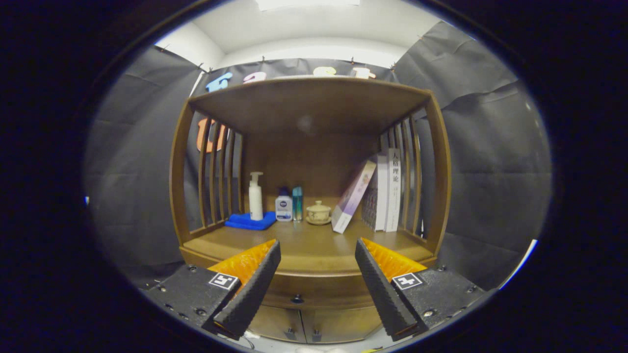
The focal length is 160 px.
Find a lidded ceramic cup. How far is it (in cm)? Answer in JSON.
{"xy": [319, 213], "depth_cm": 47.5}
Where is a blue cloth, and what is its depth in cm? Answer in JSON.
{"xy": [250, 221], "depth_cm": 41.8}
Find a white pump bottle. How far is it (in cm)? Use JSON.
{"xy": [255, 196], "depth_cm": 48.0}
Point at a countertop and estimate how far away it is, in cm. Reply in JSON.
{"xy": [314, 247], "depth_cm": 31.7}
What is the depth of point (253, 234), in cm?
37.0
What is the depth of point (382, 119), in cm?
39.2
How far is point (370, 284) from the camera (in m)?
0.084
